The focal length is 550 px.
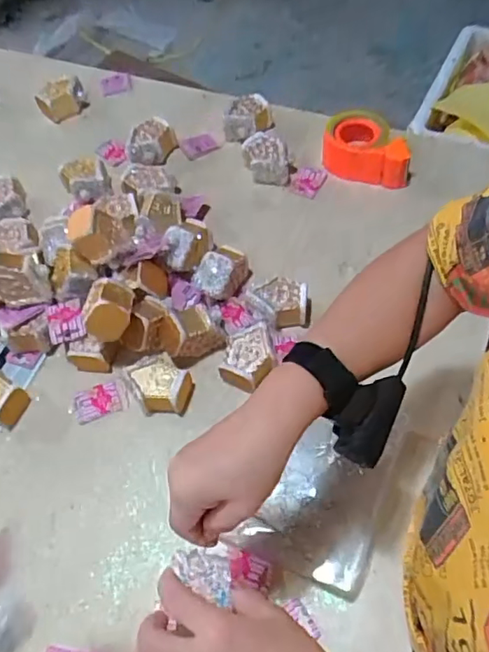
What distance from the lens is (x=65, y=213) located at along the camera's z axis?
89.3 centimetres

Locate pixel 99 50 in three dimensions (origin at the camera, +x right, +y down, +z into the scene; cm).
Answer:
(-61.3, -116.9, 242.5)

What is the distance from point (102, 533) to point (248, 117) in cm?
68.2

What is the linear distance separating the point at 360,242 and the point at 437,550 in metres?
0.544

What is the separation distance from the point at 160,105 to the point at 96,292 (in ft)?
1.545

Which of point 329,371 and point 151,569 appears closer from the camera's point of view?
point 329,371

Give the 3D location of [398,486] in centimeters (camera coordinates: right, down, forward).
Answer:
(18.4, 19.2, 63.8)

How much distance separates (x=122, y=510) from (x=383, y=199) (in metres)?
0.597

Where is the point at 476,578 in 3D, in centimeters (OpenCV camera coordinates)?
(14.1, 15.3, 31.7)

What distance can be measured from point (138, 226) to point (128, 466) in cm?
35.3

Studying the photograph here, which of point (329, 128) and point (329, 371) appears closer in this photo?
point (329, 371)

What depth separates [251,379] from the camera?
0.681 metres

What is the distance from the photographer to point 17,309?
0.743m

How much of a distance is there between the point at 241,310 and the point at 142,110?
48.7cm

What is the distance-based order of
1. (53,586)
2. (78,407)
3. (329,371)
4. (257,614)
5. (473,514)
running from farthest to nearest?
1. (78,407)
2. (53,586)
3. (329,371)
4. (257,614)
5. (473,514)

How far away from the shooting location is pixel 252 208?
34.75 inches

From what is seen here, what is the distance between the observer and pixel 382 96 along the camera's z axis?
2.340 metres

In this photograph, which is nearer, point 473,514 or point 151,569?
point 473,514

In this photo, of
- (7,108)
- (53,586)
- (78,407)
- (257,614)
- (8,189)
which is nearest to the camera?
(257,614)

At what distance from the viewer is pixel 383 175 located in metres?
0.879

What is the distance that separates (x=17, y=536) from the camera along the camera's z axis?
2.091 ft

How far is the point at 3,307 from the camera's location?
74.5 cm

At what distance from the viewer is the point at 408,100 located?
2.359m
